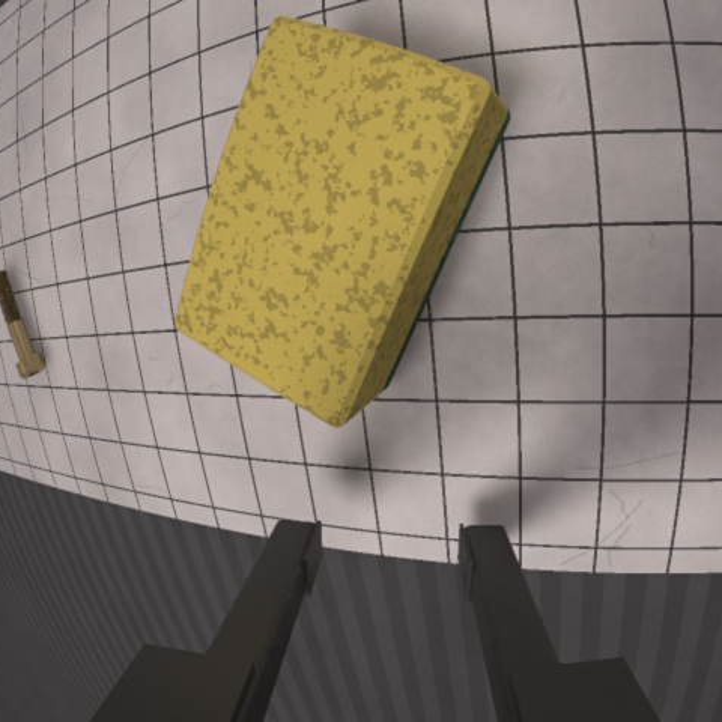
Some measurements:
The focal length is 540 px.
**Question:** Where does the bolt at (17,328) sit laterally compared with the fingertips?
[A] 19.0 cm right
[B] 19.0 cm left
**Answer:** B

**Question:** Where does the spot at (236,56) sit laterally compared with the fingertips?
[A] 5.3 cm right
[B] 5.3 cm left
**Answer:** B

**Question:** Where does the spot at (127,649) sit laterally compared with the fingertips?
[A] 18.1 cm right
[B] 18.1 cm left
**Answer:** B

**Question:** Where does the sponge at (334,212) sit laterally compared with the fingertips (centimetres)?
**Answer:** 1.2 cm left.

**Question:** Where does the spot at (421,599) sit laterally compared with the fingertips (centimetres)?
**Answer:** 1.1 cm right.

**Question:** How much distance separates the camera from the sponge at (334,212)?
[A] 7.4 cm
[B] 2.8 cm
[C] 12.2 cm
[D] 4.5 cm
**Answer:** C

